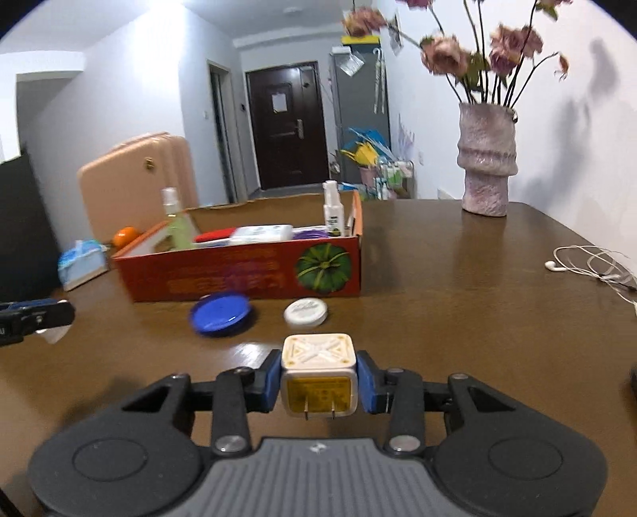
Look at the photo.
1. Could you estimate how far the point at (180,385) is from the camera, in cm? Roughly is fine. Leave out the unit.
8
2. What depth would a depth sensor at the camera report for the point at (318,189), in cm? Roughly is fine. Leave out the unit.
439
3. How far is the point at (318,189) to the point at (440,306), in cm? Roughly is fine. Leave out the unit.
438
4. What is the depth value of the point at (381,489), in cm? Roughly is fine. Leave out the unit.
4
5. Which is farther away in this picture, the point at (231,365) or the point at (440,306)?
point at (440,306)
